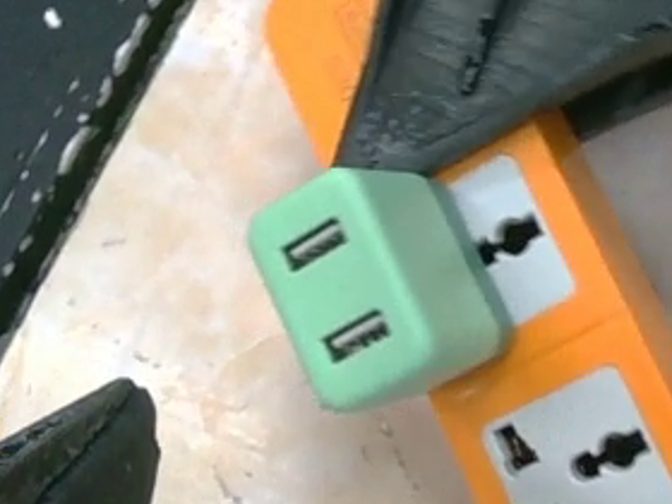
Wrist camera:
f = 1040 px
Say the depth of the plug at <375, 286>. Tell me briefly. -> Looks like 185 mm.
Tell me if point <207, 15> is beyond 200 mm from the camera. Return a boolean. -> True
Tell me the distance between point <392, 162> and the plug at <375, 286>. Tell me briefly. -> It's about 42 mm.
